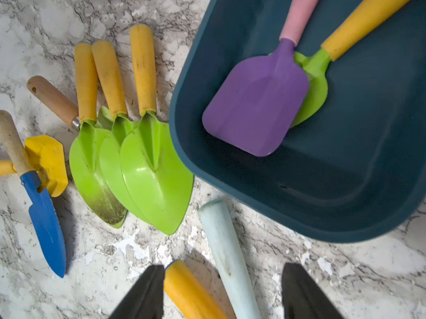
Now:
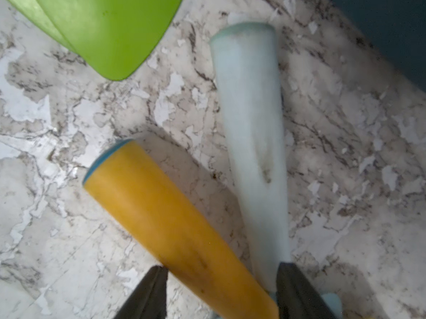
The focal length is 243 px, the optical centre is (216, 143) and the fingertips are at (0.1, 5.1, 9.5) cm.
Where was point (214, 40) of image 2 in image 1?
[202, 210]
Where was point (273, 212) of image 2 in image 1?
[236, 293]
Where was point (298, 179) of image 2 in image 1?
[264, 273]
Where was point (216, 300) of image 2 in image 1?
out of view
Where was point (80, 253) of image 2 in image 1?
out of view
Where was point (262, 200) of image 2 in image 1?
[229, 286]
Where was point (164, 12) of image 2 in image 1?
[184, 201]
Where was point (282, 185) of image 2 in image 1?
[239, 276]
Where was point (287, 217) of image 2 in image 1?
[248, 297]
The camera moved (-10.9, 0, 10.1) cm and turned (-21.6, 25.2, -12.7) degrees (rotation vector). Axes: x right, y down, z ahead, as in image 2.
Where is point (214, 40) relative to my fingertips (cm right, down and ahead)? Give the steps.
In image 1: (202, 210)
Lens distortion: small
Without the rotation = (202, 210) rotated by (21.6, -25.2, 12.7) degrees = (80, 100)
Shift in x = 80 − 214 = -134 px
Pixels from centre = 80 − 216 = -136 px
Depth = (focal length × move right − pixels from centre × move ahead) / shift = (243 × (-10.9) − (-136) × 10.1) / (-134) = (-2648.7 − (-1373.6)) / (-134) = -1275.1 / (-134) = 9.5 cm
Right of the camera ≈ -0.1 cm
Down from the camera ≈ -3.8 cm
From the fingertips = (right, down, depth) − fingertips = (-0.1, -3.8, 9.5) − (0.1, 5.1, 9.5) = (-0.2, -8.9, 0.0) cm
Between the fingers? no
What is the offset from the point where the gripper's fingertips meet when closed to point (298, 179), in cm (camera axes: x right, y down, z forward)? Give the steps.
In image 1: (264, 273)
Lens distortion: small
Without the rotation = (264, 273) rotated by (21.6, -25.2, 12.7) degrees = (138, 168)
Shift in x = 138 − 298 = -160 px
Pixels from centre = 138 − 216 = -78 px
Depth = (focal length × move right − pixels from centre × move ahead) / shift = (243 × (-10.9) − (-78) × 10.1) / (-160) = (-2648.7 − (-787.8)) / (-160) = -1860.9 / (-160) = 11.6 cm
Right of the camera = (x − centre x) × depth / focal length = (298 − 216) × 11.6 / 243 = 3.9 cm
Down from the camera = (y − centre y) × depth / focal length = (179 − 143) × 11.6 / 243 = 1.7 cm
From the fingertips = (right, down, depth) − fingertips = (3.9, 1.7, 11.6) − (0.1, 5.1, 9.5) = (3.8, -3.4, 2.1) cm
Between the fingers? no
